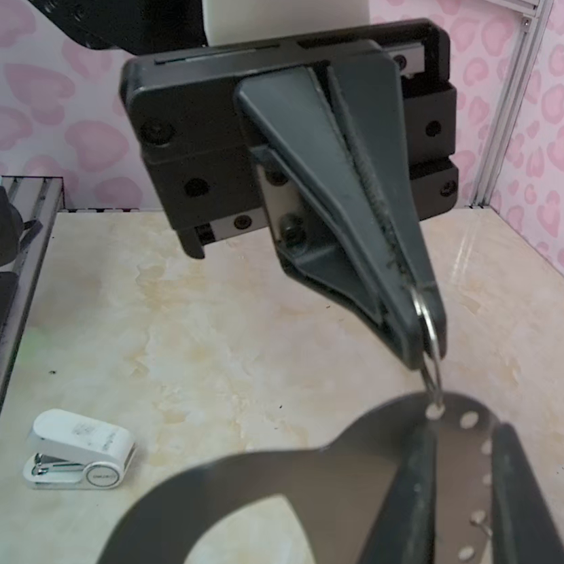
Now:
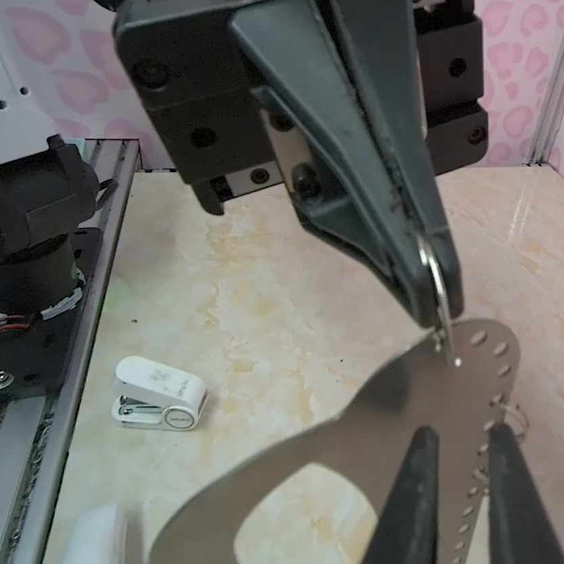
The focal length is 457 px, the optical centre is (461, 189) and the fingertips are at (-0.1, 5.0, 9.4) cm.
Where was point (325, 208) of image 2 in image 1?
[310, 256]
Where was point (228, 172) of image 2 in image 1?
[213, 219]
